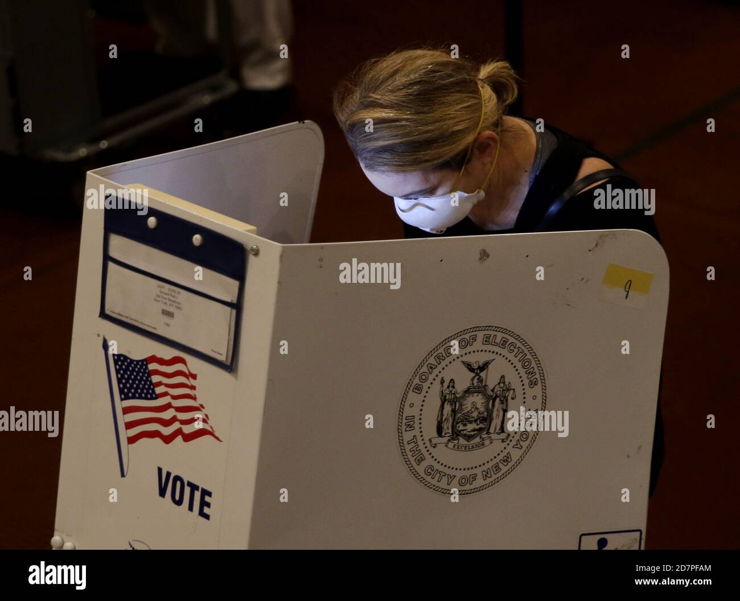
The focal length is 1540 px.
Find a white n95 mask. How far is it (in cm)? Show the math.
Pixel: (436, 210)
Opposite edges: (398, 215), (485, 196)
Size in pixels = √((485 − 398)² + (215 − 196)²) = 89 px
True size ≈ 12.4 cm
Distance from the camera = focal length × true size ÷ size in pixels = 1540 × 12.4 ÷ 89 = 214.6 cm
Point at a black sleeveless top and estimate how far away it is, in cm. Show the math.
Pixel: (572, 219)
Opposite edges: (545, 125), (652, 492)
Size in pixels = √((652 − 545)² + (492 − 125)²) = 382 px
True size ≈ 52.8 cm
Distance from the camera = focal length × true size ÷ size in pixels = 1540 × 52.8 ÷ 382 = 212.9 cm
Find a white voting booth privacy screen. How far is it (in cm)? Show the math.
Pixel: (347, 370)
Opposite edges: (72, 344), (653, 406)
Size in pixels = √((653 − 72)² + (406 − 344)²) = 584 px
True size ≈ 73.0 cm
Distance from the camera = focal length × true size ÷ size in pixels = 1540 × 73.0 ÷ 584 = 192.5 cm
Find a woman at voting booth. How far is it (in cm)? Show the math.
Pixel: (478, 156)
Opposite edges: (348, 78), (656, 238)
Size in pixels = √((656 − 348)² + (238 − 78)²) = 347 px
True size ≈ 47.0 cm
Distance from the camera = focal length × true size ÷ size in pixels = 1540 × 47.0 ÷ 347 = 208.6 cm
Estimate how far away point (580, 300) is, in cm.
190.3
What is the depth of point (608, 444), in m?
1.987
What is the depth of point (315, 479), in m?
1.884
